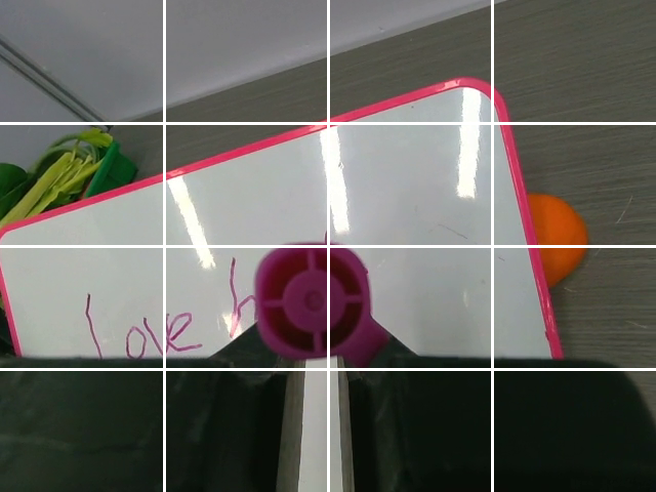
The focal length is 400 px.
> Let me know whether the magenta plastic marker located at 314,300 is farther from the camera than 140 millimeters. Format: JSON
{"result": false}
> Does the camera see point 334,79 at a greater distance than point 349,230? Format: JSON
{"result": true}
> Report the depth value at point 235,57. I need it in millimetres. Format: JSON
{"result_mm": 679}
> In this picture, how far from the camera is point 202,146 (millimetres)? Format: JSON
{"result_mm": 649}
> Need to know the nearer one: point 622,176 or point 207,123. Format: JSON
{"result": "point 622,176"}
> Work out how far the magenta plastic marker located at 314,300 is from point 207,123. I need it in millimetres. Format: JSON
{"result_mm": 679}
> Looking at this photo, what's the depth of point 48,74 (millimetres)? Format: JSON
{"result_mm": 779}
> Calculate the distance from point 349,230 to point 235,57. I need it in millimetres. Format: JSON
{"result_mm": 551}
